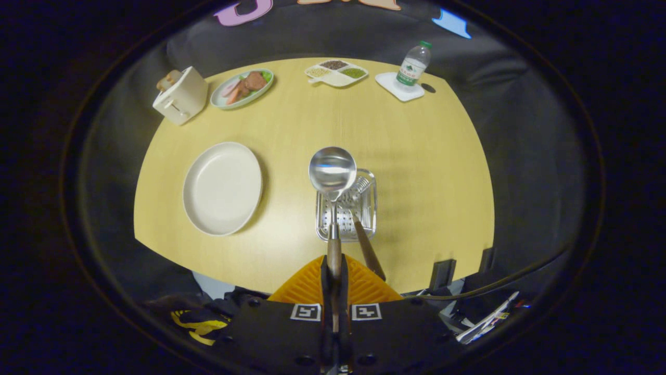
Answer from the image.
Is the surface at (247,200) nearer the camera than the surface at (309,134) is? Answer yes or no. Yes
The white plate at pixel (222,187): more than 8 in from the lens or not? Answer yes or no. Yes
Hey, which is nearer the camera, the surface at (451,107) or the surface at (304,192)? The surface at (304,192)
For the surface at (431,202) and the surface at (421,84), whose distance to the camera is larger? The surface at (421,84)
